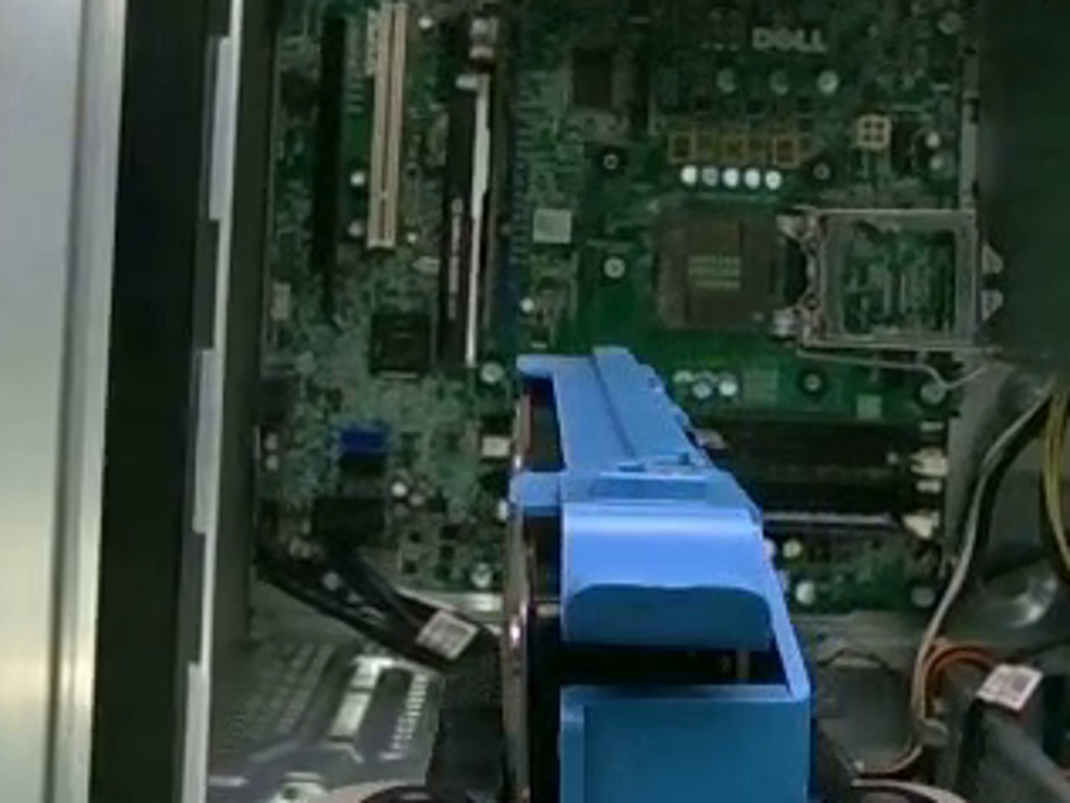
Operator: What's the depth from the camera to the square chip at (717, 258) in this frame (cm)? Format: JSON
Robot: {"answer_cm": 47.5}
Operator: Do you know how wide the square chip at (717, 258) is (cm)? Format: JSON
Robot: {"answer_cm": 4.3}
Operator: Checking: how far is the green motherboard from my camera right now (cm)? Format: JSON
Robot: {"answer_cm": 47.7}
